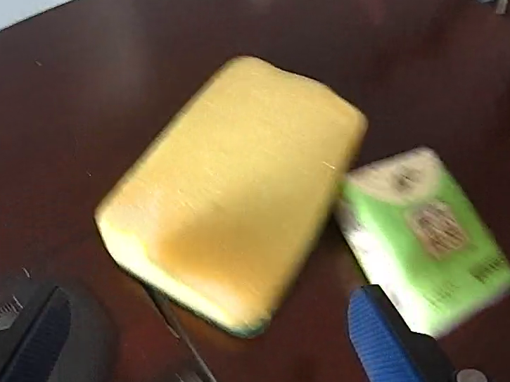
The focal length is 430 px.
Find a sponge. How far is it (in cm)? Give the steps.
Position in the image: (217, 217)
Edge pixels: (157, 138), (317, 233)
Apparent span = sqrt((317 - 157)^2 + (233 - 138)^2) = 186 px
Physical span: about 7.0 cm
Distance = focal length * physical span / apparent span = 430 * 7.0 / 186 = 16.2 cm
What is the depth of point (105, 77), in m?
0.237
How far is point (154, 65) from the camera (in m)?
0.243
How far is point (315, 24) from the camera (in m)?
0.268
